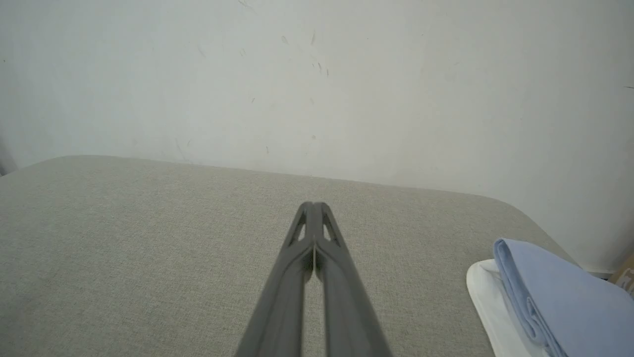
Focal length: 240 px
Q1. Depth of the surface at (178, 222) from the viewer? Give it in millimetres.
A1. 337 millimetres

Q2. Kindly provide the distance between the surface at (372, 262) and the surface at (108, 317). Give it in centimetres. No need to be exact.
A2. 27 centimetres

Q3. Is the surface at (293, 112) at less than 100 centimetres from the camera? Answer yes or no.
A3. Yes

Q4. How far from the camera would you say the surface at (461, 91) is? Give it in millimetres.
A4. 522 millimetres

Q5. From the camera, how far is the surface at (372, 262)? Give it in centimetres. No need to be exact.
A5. 29 centimetres

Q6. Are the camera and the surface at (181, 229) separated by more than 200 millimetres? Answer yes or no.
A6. Yes

